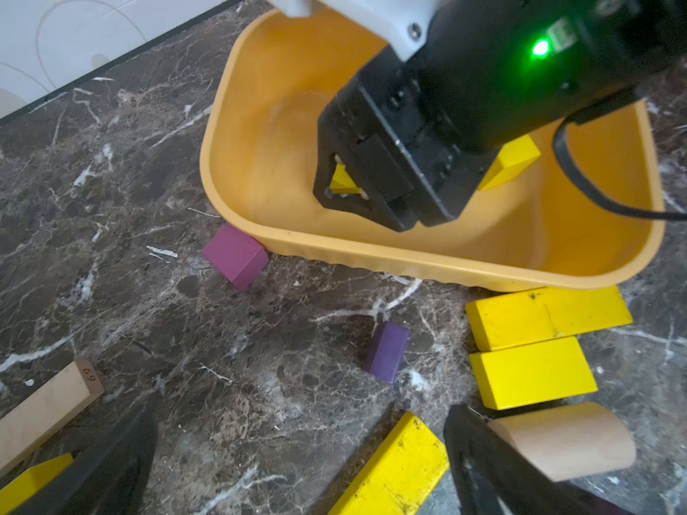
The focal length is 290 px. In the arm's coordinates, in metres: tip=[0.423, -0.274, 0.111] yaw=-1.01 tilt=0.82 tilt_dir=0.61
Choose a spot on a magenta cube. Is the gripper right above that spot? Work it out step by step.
Magenta cube: at (235, 256)
Going straight down, the gripper lands at: (309, 393)
Offset right in the picture ≈ -0.045 m
Offset up in the picture ≈ 0.078 m
Picture right, in the arm's axes = (cos(yaw), sin(yaw)) = (cos(-1.01), sin(-1.01)) = (0.532, -0.847)
Picture up, in the arm's axes = (-sin(yaw), cos(yaw)) = (0.847, 0.532)
Move = offset right · picture right + offset up · picture up = -0.045 · (0.532, -0.847) + 0.078 · (0.847, 0.532) = (0.042, 0.080) m
Target = tip + move = (0.423, -0.274) + (0.042, 0.080) = (0.465, -0.194) m
Distance to move = √(0.042² + 0.080²) = 0.090 m
Lined up (within 0.02 m)? 0.090 ≥ 0.02, so no
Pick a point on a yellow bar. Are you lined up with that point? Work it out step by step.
Yellow bar: at (395, 468)
Going straight down, the gripper lands at: (309, 393)
Offset right in the picture ≈ 0.048 m
Offset up in the picture ≈ -0.035 m
Picture right, in the arm's axes = (cos(yaw), sin(yaw)) = (cos(-1.01), sin(-1.01)) = (0.532, -0.847)
Picture up, in the arm's axes = (-sin(yaw), cos(yaw)) = (0.847, 0.532)
Move = offset right · picture right + offset up · picture up = 0.048 · (0.532, -0.847) + (-0.035) · (0.847, 0.532) = (-0.004, -0.059) m
Target = tip + move = (0.423, -0.274) + (-0.004, -0.059) = (0.419, -0.333) m
Distance to move = √((-0.004)² + (-0.059)²) = 0.059 m
Lined up (within 0.02 m)? 0.059 ≥ 0.02, so no
